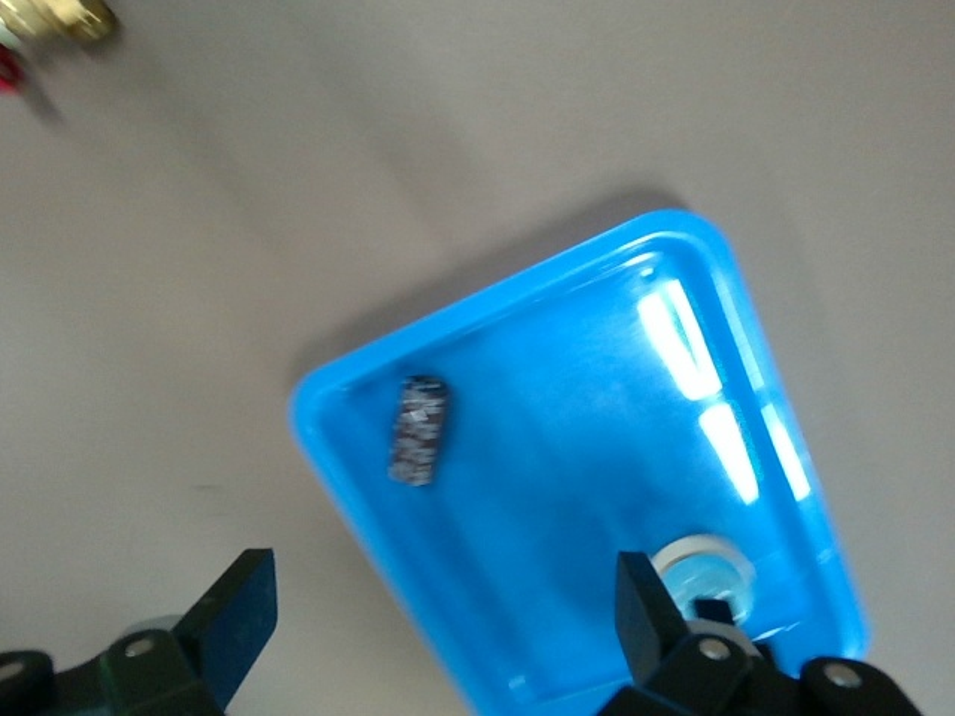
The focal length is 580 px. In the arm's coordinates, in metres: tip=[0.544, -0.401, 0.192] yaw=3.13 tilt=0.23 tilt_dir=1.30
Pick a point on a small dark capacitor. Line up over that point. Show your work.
Small dark capacitor: pixel (420, 430)
Going straight down, the gripper lands at: (484, 367)
Offset right in the image ~ -0.037 m
Offset up in the image ~ -0.029 m
Image right, in the arm's axes = (cos(yaw), sin(yaw)) = (cos(3.13), sin(3.13)) = (-1.000, 0.012)
Image up, in the arm's axes = (-sin(yaw), cos(yaw)) = (-0.012, -1.000)
Move = offset right * image right + offset up * image up = -0.037 * (-1.000, 0.012) + (-0.029) * (-0.012, -1.000) = (0.037, 0.029) m
Target = tip + move = (0.544, -0.401) + (0.037, 0.029) = (0.581, -0.372) m
Length of the move = sqrt(0.037**2 + 0.029**2) = 0.047 m
Lined up before the move (within 0.02 m)? 0.047 >= 0.02, so no
